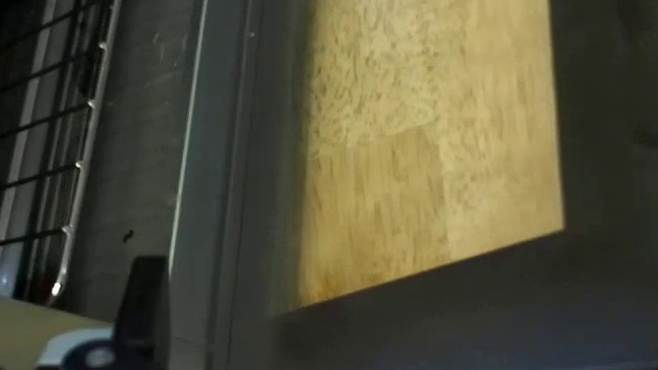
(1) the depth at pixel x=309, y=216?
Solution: approx. 29.8 cm
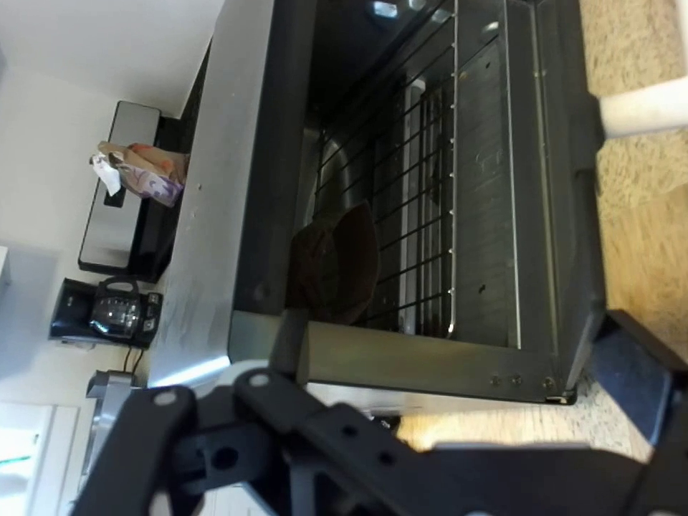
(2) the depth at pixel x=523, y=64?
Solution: approx. 35.7 cm
